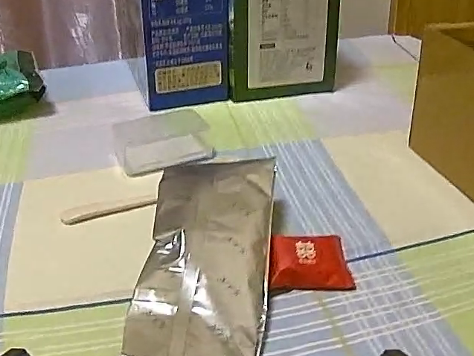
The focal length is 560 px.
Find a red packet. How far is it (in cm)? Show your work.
Position in the image: (312, 260)
Edges: (312, 235), (312, 290)
Apparent size = 290 - 235 = 55 px
Physical size ~ 3.9 cm
Depth = focal length * physical size / apparent size = 560 * 3.9 / 55 = 39.7 cm
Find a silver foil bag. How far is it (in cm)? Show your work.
Position in the image: (205, 282)
Edges: (146, 259), (267, 281)
Apparent size = sqrt((267 - 146)**2 + (281 - 259)**2) = 123 px
Physical size ~ 7.7 cm
Depth = focal length * physical size / apparent size = 560 * 7.7 / 123 = 35.1 cm
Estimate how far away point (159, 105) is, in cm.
60.1
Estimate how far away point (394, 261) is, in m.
0.400
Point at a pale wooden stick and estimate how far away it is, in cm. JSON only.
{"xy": [108, 208], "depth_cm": 45.4}
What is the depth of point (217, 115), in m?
0.594
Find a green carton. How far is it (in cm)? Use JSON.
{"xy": [286, 7], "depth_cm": 55.9}
